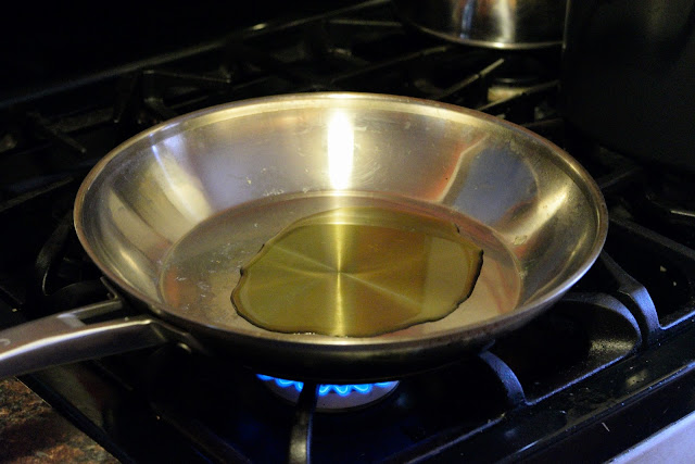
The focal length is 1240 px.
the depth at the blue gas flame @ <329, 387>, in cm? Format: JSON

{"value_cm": 68.3}

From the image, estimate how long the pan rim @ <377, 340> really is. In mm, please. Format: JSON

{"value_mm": 263}

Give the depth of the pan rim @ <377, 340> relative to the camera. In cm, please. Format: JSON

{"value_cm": 58.5}

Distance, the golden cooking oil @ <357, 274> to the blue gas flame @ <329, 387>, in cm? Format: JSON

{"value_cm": 9.6}

